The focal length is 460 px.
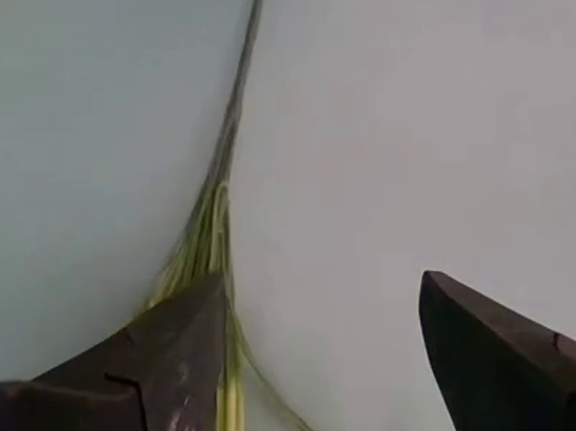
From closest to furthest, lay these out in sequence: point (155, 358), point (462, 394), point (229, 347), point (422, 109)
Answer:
point (155, 358) → point (462, 394) → point (229, 347) → point (422, 109)

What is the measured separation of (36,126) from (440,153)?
210 mm

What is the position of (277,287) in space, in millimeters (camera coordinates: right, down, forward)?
(-5, 35, 223)

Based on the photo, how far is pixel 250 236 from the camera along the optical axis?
8.93 inches

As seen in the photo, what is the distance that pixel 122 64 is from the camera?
235mm

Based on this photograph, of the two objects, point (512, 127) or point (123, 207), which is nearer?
point (123, 207)

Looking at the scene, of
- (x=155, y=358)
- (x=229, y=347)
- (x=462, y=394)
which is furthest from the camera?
(x=229, y=347)

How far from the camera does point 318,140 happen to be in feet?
0.81

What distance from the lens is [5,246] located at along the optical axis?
205 mm

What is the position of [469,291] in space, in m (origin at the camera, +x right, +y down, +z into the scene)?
(0.037, 0.016, 0.095)

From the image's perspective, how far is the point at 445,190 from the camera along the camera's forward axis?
25.3 cm

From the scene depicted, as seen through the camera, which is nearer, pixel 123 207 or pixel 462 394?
pixel 462 394

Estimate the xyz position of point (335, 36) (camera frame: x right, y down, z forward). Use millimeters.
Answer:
(27, -101, 260)

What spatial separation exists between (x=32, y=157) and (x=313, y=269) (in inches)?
5.69

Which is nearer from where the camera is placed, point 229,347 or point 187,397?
point 187,397

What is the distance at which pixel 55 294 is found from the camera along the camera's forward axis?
8.04 inches

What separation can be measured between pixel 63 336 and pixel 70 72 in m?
0.13

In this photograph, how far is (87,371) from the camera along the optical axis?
0.06m

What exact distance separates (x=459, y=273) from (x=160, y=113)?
0.17 metres

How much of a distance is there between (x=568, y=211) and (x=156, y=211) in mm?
226

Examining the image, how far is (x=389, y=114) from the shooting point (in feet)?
0.85

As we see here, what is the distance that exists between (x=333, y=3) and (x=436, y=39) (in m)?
0.07

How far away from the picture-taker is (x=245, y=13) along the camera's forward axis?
25.2 cm
